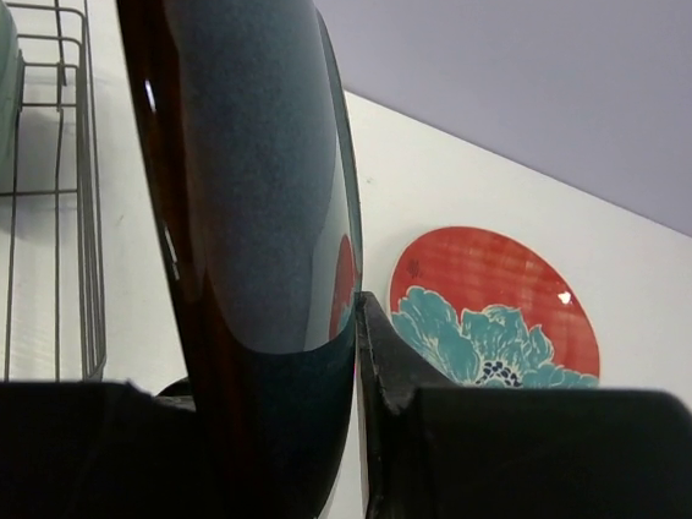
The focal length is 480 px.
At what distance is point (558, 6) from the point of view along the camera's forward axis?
500 millimetres

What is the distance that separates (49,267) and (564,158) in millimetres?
607

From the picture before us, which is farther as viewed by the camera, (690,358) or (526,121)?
(526,121)

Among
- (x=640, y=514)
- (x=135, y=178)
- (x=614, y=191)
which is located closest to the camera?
(x=640, y=514)

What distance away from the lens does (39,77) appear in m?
0.503

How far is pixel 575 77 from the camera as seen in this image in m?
0.551

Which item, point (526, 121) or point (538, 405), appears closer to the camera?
point (538, 405)

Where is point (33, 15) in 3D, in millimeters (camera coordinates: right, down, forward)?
(-372, -290, 559)

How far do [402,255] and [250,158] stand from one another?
1.292 feet

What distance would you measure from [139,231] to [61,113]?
167mm

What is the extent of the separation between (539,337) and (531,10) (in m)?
0.351

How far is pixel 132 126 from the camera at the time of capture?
50.1 centimetres

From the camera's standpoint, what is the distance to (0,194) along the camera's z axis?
0.409 meters

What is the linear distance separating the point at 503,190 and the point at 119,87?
0.475 m

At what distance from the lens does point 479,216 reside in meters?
0.571

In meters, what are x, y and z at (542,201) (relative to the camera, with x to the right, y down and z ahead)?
(0.258, -0.076, 0.623)

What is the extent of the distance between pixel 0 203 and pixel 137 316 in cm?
15.9

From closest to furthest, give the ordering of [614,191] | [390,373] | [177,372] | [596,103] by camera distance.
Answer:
[390,373] < [177,372] < [596,103] < [614,191]

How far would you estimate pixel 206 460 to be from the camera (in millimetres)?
51

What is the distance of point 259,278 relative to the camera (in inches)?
2.61

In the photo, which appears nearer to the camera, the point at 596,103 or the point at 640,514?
the point at 640,514

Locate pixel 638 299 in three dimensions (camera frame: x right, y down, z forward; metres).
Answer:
(0.352, 0.048, 0.569)

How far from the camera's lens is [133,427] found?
0.117ft
